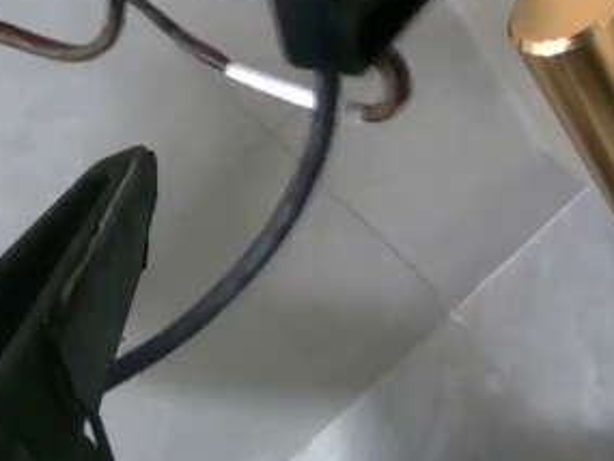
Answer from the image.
**For the spot at pixel (451,104) and the spot at pixel (528,203), which is farther from the camera? Answer in a sentence.**
Measured from the camera, the farther of the spot at pixel (451,104) and the spot at pixel (528,203) is the spot at pixel (528,203).

**Which would the camera see as farther away: the spot at pixel (367,149) or the spot at pixel (414,341)? Answer in a sentence.**
Between the spot at pixel (414,341) and the spot at pixel (367,149), the one that lies farther from the camera is the spot at pixel (414,341).

**For this image, determine the depth of the spot at pixel (365,384). I need it in m. Answer in a sentence.**
Measured from the camera, the spot at pixel (365,384) is 0.929 meters away.

**Depth to the spot at pixel (294,341), please. I need it in m. Use a full sentence.**
The distance from the camera to the spot at pixel (294,341) comes out to 0.863 meters.

**So how far away from us is the spot at pixel (384,259) in this picture (m)? Answer in a sentence.**
The depth at the spot at pixel (384,259) is 0.822 meters.

